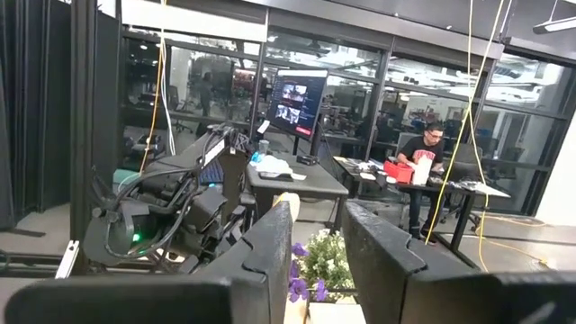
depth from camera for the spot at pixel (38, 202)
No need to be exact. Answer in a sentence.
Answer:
The camera sees the spot at pixel (38, 202) at a depth of 2.4 metres.
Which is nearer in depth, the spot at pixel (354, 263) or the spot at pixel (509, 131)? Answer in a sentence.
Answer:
From the camera's viewpoint, the closer of the spot at pixel (354, 263) and the spot at pixel (509, 131) is the spot at pixel (354, 263).
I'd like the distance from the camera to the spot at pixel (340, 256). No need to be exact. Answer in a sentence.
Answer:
The spot at pixel (340, 256) has a depth from the camera of 0.7 metres.
